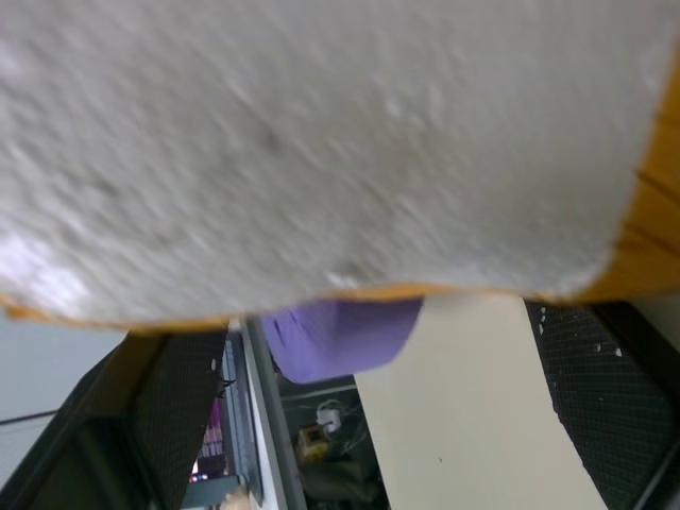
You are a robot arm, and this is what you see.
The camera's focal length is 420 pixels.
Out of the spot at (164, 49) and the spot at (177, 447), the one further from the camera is the spot at (177, 447).
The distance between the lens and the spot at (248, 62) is 0.045 meters.
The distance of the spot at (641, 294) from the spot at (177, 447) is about 0.077 meters.
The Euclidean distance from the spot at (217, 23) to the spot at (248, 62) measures 0.005 meters.
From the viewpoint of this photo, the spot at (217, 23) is 0.043 meters away.
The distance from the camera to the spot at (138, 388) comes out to 0.060 meters.
